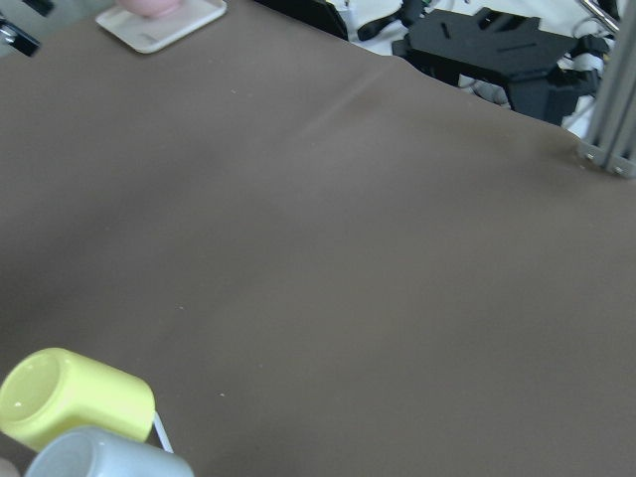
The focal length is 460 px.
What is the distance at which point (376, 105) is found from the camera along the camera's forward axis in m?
0.67

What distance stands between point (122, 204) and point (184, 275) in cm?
18.3

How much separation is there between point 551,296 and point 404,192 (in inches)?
7.83

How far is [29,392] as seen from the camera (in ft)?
0.95

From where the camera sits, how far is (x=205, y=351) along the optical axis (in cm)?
46.8

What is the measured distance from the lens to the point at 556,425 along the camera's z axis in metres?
0.36

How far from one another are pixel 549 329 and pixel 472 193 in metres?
0.18

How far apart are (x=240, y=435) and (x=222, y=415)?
2.8 cm

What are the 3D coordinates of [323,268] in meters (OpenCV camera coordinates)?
(0.005, 0.035, 0.504)

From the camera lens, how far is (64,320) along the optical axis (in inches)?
20.91

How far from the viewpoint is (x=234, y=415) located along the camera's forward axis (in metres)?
0.42

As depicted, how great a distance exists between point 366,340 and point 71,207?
1.588ft

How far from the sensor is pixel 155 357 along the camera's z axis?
475 mm

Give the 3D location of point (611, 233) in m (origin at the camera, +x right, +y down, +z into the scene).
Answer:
(0.292, -0.004, 0.459)

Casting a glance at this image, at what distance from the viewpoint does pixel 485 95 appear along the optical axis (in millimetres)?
704

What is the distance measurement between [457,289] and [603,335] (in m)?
0.13

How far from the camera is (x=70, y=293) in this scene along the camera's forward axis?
55.7 cm

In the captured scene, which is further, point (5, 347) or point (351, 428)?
point (5, 347)

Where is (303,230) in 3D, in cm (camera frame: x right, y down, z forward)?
(-1.9, -0.8, 54.6)

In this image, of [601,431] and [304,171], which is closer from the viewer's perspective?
[601,431]

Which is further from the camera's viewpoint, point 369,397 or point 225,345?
point 225,345

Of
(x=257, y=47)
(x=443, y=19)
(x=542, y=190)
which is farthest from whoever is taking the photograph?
(x=257, y=47)

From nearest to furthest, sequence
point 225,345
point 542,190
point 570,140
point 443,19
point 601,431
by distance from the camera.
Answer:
point 601,431, point 225,345, point 542,190, point 570,140, point 443,19
